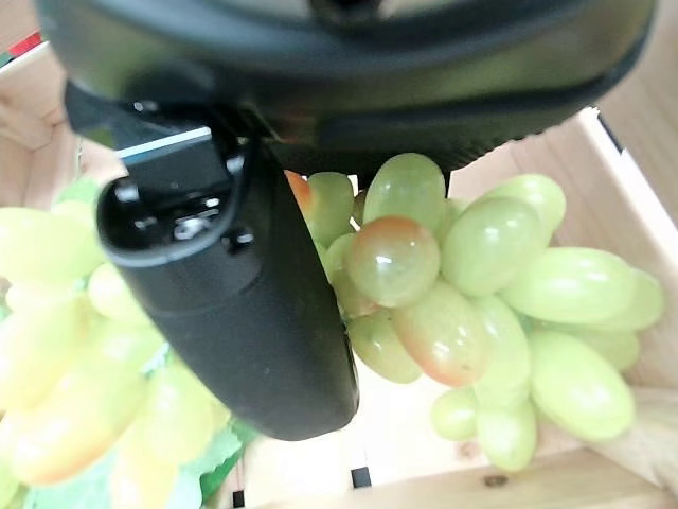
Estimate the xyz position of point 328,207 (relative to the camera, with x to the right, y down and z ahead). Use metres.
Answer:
(-0.003, -0.018, 0.099)

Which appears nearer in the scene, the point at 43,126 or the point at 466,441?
the point at 466,441

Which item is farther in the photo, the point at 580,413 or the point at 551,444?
the point at 551,444

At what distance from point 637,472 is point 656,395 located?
0.106 ft

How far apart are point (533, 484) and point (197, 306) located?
16.3cm

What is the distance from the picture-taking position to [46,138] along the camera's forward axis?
30.1 centimetres

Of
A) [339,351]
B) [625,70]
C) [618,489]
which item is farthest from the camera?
[618,489]

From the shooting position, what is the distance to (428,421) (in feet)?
0.527

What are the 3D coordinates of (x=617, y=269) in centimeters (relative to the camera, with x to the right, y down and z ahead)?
(7.3, 0.2, 8.3)

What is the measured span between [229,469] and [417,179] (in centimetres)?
18.4

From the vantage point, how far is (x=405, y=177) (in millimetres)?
81

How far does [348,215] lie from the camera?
10.1 cm

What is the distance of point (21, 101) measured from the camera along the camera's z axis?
0.899ft

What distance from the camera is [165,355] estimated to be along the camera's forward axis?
0.320ft

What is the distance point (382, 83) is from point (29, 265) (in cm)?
10.7

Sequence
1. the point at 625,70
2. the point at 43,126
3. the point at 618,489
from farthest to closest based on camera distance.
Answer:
the point at 43,126 > the point at 618,489 > the point at 625,70

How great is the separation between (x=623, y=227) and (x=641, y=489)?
0.337ft

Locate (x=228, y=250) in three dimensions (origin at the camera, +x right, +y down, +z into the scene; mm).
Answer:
(-18, -2, 53)

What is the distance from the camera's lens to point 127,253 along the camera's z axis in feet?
0.167

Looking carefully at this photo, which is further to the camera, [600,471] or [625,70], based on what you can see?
[600,471]

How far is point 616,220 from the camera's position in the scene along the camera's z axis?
0.441ft

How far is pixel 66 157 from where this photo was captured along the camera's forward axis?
299mm
